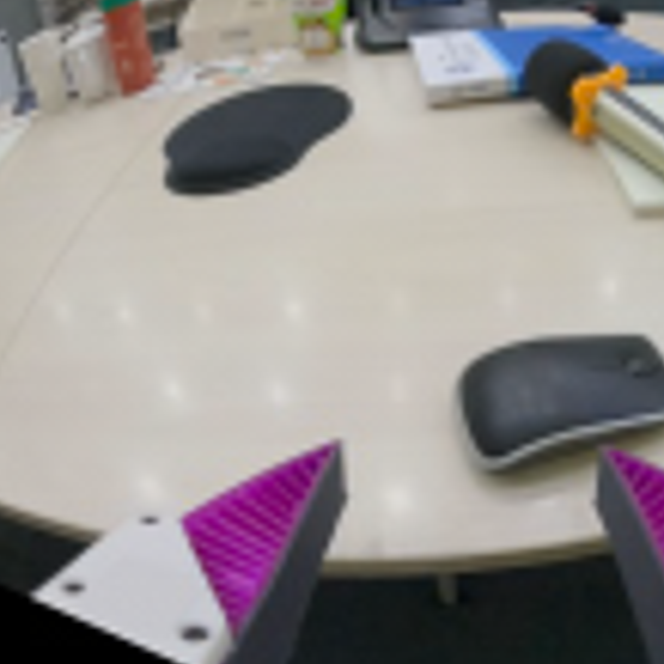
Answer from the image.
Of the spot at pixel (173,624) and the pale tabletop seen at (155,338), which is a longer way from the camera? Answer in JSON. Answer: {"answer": "pale tabletop seen at (155,338)"}
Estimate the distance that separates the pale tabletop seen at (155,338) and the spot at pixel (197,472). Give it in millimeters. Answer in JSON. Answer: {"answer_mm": 109}
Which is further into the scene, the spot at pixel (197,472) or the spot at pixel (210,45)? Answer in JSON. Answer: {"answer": "spot at pixel (210,45)"}
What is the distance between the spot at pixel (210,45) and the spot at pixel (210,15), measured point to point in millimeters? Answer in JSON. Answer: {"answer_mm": 67}
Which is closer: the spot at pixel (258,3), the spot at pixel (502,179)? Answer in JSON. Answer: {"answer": "spot at pixel (502,179)"}
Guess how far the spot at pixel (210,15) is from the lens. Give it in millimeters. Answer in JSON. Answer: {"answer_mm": 766}
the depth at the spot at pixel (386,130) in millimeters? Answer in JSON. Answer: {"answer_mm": 476}
